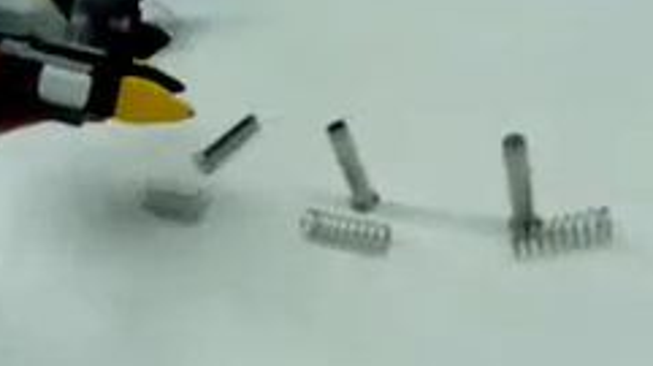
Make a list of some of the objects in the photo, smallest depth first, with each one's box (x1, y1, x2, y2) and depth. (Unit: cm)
1. metal cylindrical rod: [501, 133, 539, 230]; 24.6 cm
2. metal spring: [512, 206, 615, 258]; 26.1 cm
3. metal spring: [301, 209, 393, 255]; 31.8 cm
4. metal cylindrical rod: [328, 119, 379, 211]; 32.5 cm
5. metal spring: [141, 182, 211, 222]; 38.7 cm
6. metal cylindrical rod: [195, 114, 260, 174]; 40.9 cm

